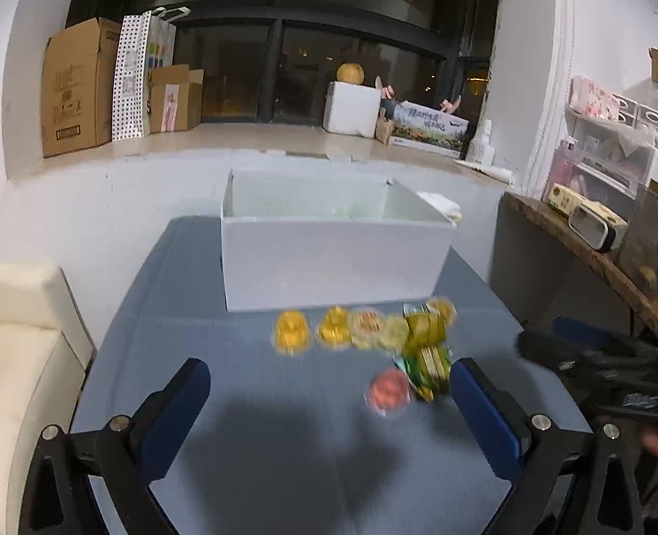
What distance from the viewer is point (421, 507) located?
16.6 cm

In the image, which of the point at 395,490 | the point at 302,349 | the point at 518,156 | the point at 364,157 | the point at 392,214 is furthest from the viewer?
the point at 518,156

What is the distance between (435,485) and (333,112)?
38.12 inches

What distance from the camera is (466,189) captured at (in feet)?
2.24

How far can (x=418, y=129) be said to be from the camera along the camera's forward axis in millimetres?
866

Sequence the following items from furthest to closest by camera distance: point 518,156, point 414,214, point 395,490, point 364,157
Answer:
1. point 518,156
2. point 364,157
3. point 414,214
4. point 395,490

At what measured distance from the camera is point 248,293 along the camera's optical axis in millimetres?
323

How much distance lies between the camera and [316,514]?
15.9 cm

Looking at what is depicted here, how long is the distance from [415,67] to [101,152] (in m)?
1.16

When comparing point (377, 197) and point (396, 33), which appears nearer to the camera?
point (377, 197)

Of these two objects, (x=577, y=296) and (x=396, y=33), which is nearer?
(x=396, y=33)

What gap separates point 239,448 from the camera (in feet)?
0.65

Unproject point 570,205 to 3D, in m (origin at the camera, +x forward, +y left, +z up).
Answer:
(0.607, -0.689, 0.184)

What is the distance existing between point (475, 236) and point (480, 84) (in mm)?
655

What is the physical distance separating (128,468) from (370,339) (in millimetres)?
262

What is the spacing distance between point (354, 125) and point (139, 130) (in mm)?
682

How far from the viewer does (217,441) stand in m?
0.20

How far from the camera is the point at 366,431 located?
22.8 cm

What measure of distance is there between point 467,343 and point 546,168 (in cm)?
73.2

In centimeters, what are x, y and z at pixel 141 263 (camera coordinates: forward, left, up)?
(59.3, 44.8, 1.4)

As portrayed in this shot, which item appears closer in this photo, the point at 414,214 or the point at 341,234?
the point at 341,234

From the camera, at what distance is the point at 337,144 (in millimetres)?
714

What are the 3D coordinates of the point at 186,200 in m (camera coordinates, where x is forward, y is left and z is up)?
(0.546, 0.297, 0.141)
